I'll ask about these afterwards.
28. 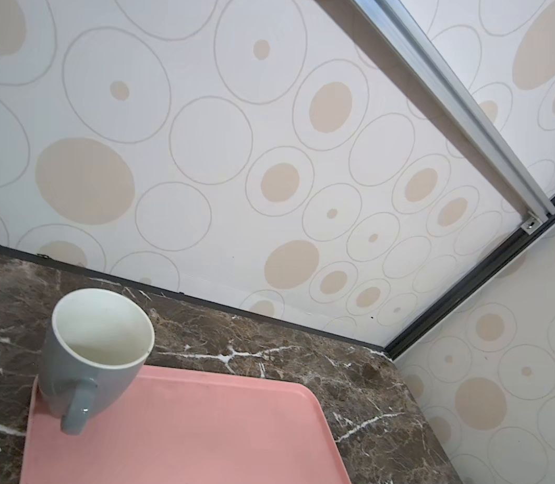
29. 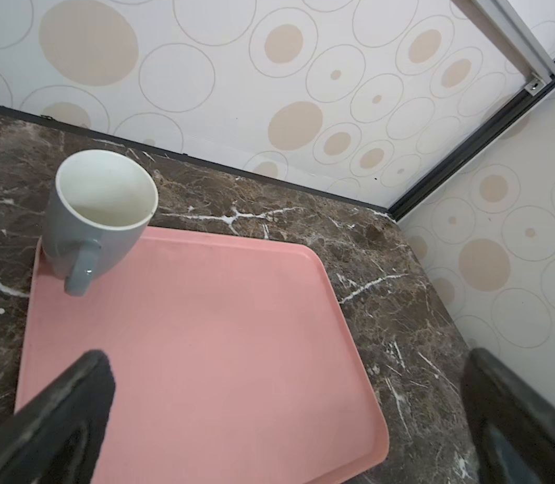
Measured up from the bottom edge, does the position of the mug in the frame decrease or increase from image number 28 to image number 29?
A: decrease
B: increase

B

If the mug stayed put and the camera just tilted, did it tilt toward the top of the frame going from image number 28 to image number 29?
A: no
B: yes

A

